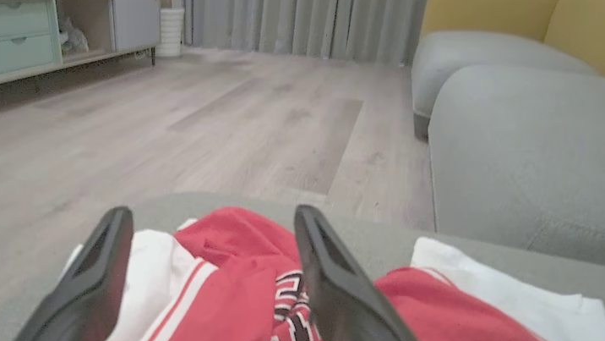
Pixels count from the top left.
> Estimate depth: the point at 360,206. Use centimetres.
126.5 cm
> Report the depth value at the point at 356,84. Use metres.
2.743 m
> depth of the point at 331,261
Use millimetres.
94 mm
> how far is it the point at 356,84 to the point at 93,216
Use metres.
2.045 m
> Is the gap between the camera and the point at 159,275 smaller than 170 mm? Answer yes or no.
no
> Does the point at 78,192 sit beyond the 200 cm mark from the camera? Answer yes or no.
no
